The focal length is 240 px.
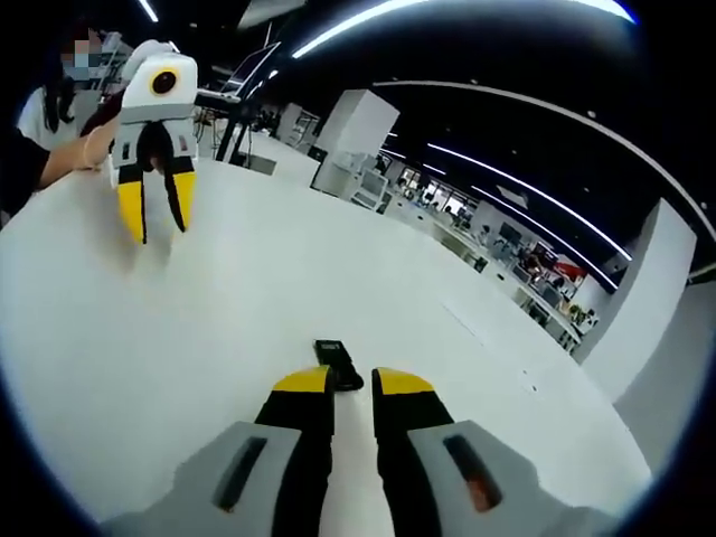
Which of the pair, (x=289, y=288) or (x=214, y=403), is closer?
(x=214, y=403)

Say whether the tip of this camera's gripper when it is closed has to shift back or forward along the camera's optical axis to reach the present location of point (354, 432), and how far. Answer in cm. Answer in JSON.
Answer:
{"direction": "back", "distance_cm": 2.2}

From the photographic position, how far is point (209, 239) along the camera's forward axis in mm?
196

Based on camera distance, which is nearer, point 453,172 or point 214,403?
point 214,403

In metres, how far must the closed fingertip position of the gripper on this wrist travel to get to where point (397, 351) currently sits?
0.068

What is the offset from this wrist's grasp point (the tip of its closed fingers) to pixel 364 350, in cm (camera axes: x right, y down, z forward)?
(-0.6, 0.8, 4.5)

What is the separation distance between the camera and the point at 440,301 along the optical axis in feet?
1.130

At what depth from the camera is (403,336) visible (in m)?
0.216

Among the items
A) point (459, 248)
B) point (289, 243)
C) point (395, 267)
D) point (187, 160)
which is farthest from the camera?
point (459, 248)

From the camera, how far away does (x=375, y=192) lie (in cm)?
329.1

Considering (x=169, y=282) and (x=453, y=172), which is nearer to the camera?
(x=169, y=282)

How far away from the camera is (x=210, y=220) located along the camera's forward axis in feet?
0.749

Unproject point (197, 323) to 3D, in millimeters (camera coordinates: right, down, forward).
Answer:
(-96, 34, 116)

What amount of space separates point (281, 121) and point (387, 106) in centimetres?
240.6

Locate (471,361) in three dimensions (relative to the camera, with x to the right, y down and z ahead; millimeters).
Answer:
(128, 105, 226)

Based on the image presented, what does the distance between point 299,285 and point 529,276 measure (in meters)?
4.007

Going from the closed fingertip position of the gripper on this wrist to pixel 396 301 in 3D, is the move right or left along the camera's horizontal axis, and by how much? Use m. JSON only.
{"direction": "right", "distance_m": 0.036}

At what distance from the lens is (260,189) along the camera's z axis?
42.4 centimetres

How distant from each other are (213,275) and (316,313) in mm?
89

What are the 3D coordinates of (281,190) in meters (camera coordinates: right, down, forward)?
(-0.167, -0.172, 0.488)

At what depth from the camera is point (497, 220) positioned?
455.4cm

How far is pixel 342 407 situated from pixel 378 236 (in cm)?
43.5

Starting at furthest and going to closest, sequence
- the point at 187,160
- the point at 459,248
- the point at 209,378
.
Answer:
the point at 459,248 → the point at 187,160 → the point at 209,378

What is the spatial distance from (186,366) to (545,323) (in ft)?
15.572

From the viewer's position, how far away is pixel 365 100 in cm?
401.2

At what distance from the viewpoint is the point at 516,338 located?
37.2 cm

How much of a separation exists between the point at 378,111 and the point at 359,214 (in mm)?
4864
